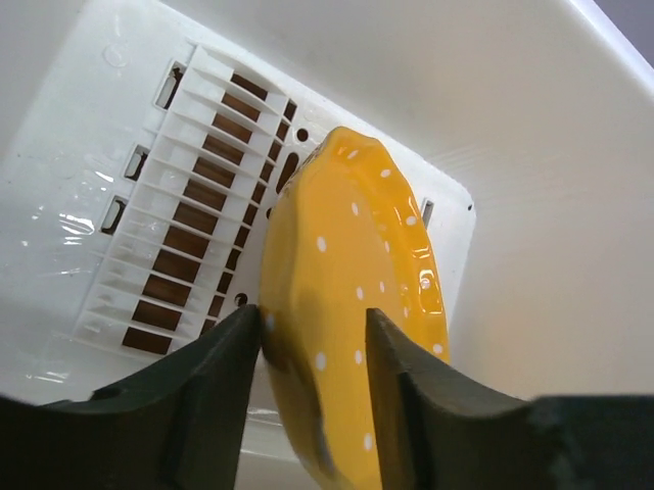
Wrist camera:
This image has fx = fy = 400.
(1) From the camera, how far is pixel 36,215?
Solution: 19 cm
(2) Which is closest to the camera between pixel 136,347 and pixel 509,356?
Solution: Pixel 136,347
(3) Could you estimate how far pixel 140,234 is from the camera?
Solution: 21 cm
